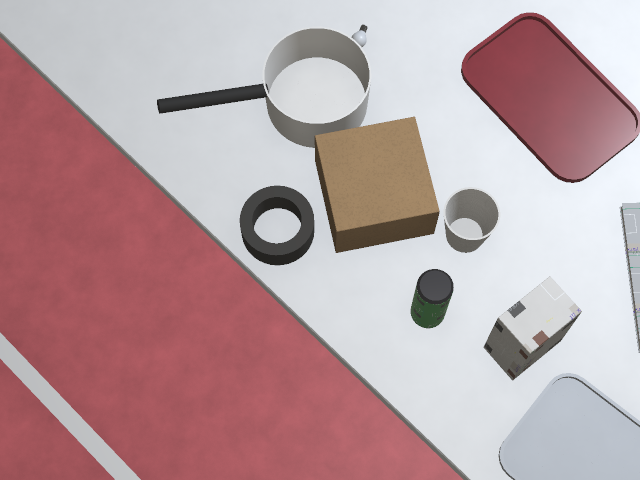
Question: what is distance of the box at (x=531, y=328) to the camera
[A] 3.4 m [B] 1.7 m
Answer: B

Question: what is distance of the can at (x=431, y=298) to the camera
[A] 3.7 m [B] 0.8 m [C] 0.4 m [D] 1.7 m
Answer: D

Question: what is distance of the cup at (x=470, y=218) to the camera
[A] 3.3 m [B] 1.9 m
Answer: B

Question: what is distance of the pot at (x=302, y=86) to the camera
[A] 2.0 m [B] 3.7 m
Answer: A

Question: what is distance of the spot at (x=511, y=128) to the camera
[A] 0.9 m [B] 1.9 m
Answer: B

